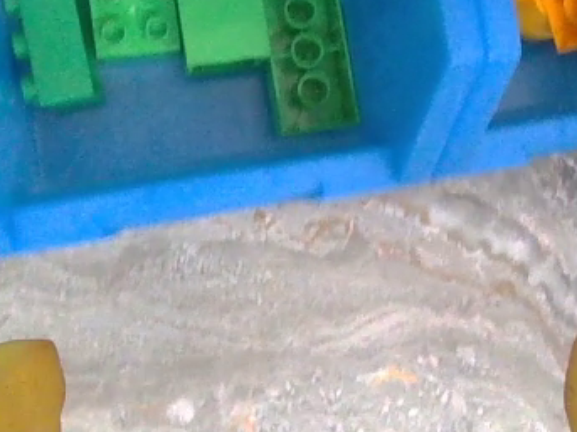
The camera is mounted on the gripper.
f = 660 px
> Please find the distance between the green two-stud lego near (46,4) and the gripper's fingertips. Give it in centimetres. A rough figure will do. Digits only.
19
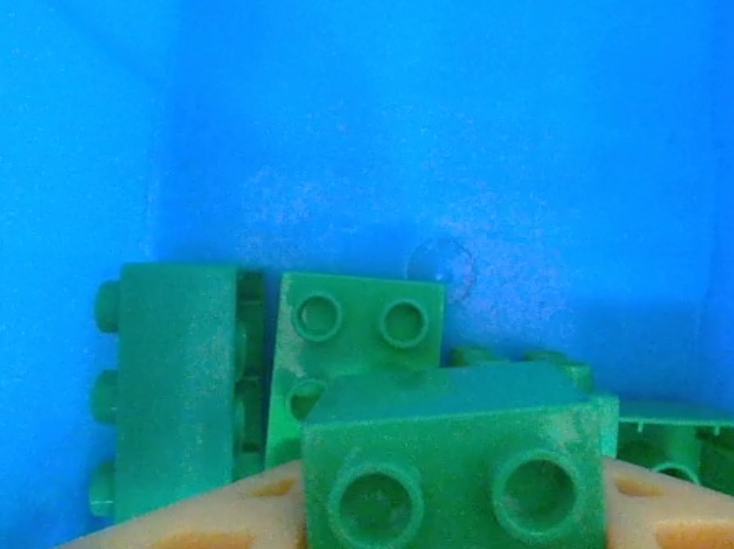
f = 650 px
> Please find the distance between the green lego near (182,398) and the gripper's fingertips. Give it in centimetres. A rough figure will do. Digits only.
5
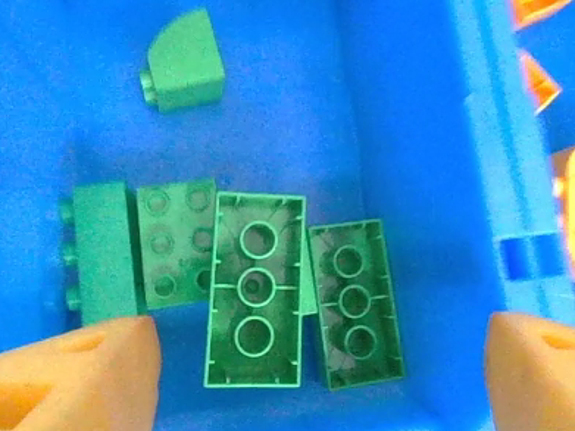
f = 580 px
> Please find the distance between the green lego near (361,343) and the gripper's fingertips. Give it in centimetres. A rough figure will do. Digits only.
15
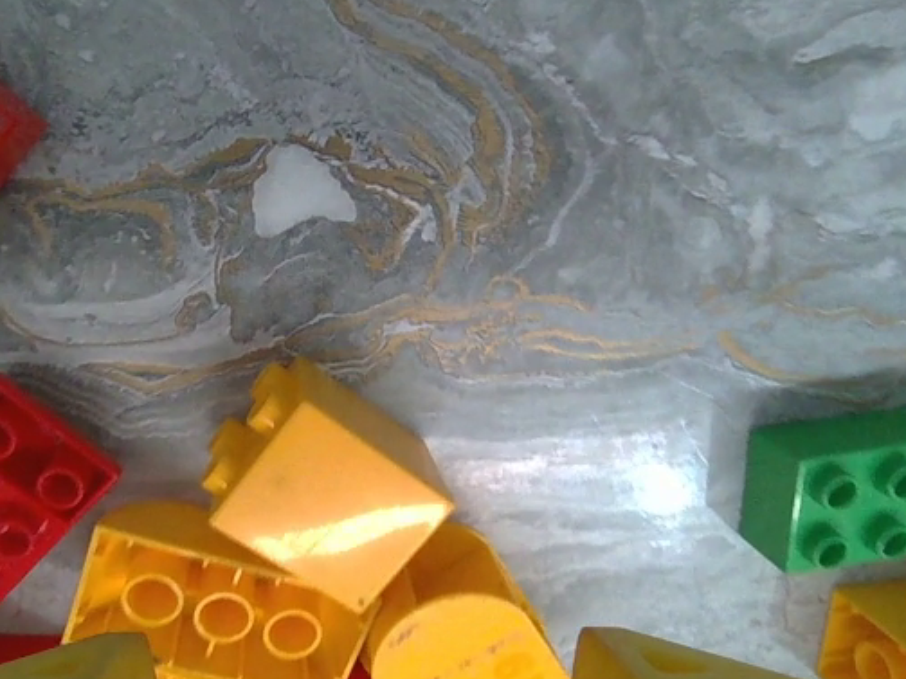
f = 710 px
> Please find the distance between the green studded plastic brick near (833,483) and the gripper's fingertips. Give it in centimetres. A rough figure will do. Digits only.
13
